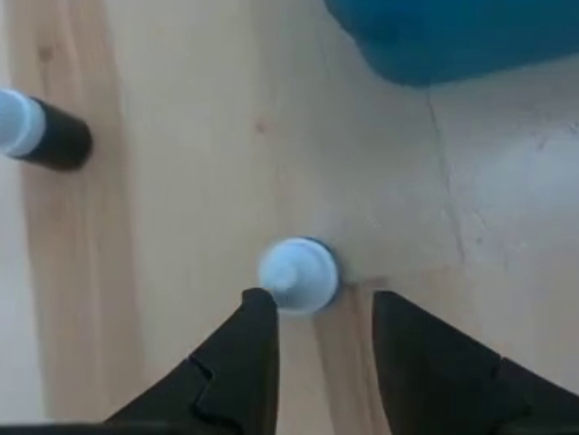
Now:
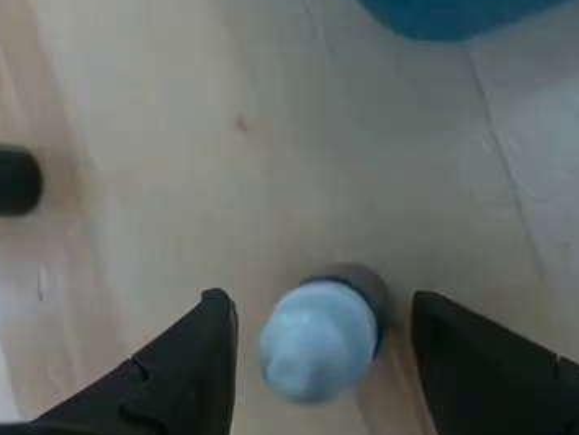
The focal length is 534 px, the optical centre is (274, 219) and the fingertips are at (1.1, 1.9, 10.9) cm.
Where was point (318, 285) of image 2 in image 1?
[304, 236]
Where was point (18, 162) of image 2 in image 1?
[80, 128]
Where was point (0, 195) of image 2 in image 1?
[63, 150]
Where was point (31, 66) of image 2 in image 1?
[98, 56]
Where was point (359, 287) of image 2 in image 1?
[328, 256]
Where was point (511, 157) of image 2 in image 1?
[452, 178]
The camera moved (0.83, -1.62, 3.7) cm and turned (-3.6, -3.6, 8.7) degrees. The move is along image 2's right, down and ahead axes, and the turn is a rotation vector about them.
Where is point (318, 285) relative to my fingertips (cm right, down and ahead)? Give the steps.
Same point in image 1: (304, 236)
Lens distortion: small
With the camera's turn undone = (304, 236) rotated by (3.6, 3.6, -8.7) degrees = (337, 195)
Parallax in y = 195 - 285 = -90 px
Pixels from centre = 195 - 219 = -24 px
Depth = (focal length * move down - pixels from centre * move ahead) / parallax = (534 * (-1.62) - (-24) * 3.7) / (-90) = (-865.08 - (-88.8)) / (-90) = -776.28 / (-90) = 8.6 cm
Right of the camera = (x - centre x) * depth / focal length = (318 - 274) * 8.6 / 534 = 0.7 cm
Down from the camera = (y - centre y) * depth / focal length = (285 - 219) * 8.6 / 534 = 1.1 cm
From the fingertips = (right, down, depth) - fingertips = (0.7, 1.1, 8.6) - (1.1, 1.9, 10.9) = (-0.4, -0.8, -2.3) cm
Would the fingertips close on that exact spot? maybe
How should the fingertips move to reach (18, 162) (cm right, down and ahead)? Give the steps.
Same point in image 1: (80, 128)
Lens distortion: small
With the camera's turn undone = (80, 128) rotated by (3.6, 3.6, -8.7) degrees = (101, 123)
Parallax in x = 101 - 18 = 83 px
Pixels from centre = 101 - 274 = -173 px
Depth = (focal length * move right - pixels from centre * move ahead) / parallax = (534 * 0.83 - (-173) * 3.7) / 83 = (443.22 - (-640.1)) / 83 = 1083.32 / 83 = 13.1 cm
Right of the camera = (x - centre x) * depth / focal length = (18 - 274) * 13.1 / 534 = -6.3 cm
Down from the camera = (y - centre y) * depth / focal length = (162 - 219) * 13.1 / 534 = -1.4 cm
From the fingertips = (right, down, depth) - fingertips = (-6.3, -1.4, 13.1) - (1.1, 1.9, 10.9) = (-7.4, -3.3, 2.2) cm
Would the fingertips close on that exact spot? no
